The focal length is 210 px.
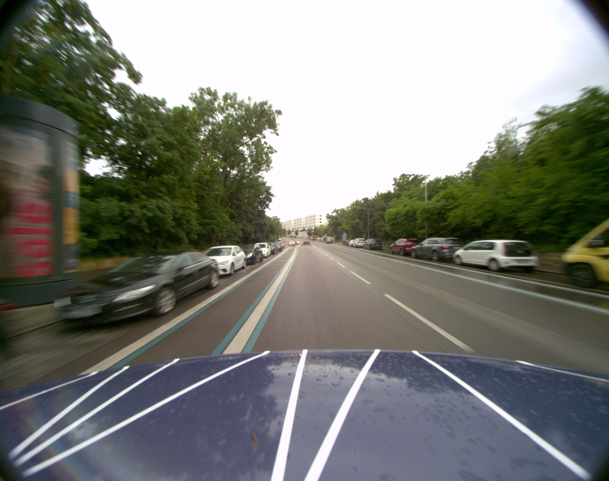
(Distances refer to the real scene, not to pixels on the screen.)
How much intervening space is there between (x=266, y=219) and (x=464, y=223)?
37196 mm

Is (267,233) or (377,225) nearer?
(377,225)

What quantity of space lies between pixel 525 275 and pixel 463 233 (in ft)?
30.5

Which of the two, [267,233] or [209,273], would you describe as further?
[267,233]

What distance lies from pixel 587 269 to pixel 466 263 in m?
5.28

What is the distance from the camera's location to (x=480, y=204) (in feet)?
45.8

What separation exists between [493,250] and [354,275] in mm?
6699

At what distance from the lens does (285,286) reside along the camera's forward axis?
7915mm

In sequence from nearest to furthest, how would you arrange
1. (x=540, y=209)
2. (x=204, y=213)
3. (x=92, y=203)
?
(x=92, y=203) < (x=540, y=209) < (x=204, y=213)

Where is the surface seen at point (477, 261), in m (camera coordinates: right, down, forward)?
(8.79, 0.94, 10.93)

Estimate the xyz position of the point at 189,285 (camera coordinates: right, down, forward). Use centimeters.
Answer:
(-319, 118, 588)

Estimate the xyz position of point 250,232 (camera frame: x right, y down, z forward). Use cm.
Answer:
(-956, -181, 3716)

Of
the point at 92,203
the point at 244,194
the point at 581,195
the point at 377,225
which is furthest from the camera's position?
the point at 377,225

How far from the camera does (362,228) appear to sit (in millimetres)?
48375

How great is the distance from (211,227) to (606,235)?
24.1 m

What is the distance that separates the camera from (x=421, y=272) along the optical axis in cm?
1067

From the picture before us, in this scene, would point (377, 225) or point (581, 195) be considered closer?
point (581, 195)

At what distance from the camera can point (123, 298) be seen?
4.15m

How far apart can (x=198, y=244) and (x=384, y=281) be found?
20.9 metres

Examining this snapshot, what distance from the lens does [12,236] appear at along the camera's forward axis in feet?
15.7

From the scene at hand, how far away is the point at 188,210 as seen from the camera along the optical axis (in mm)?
17979

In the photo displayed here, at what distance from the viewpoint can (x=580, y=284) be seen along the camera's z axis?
6571mm

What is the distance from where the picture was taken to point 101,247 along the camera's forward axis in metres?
12.0
